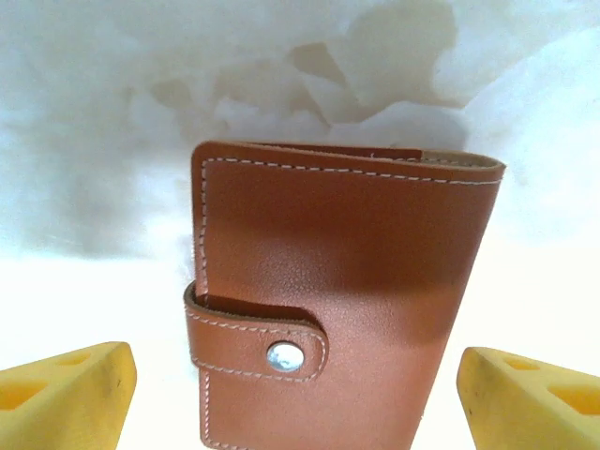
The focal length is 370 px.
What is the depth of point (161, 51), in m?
0.09
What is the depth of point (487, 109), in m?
0.10
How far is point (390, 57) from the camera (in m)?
0.09
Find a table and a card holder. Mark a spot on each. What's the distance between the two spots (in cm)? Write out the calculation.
Table: at (95, 112), depth ~ 9.5 cm
Card holder: at (337, 282), depth ~ 9.1 cm
Gap in the image plane ~ 7.6 cm
Depth gap = 9.5 - 9.1 = 0.4 cm
Total distance = sqrt(gap in the image plane**2 + depth gap**2) = sqrt(7.6**2 + 0.4**2) = 7.6 cm
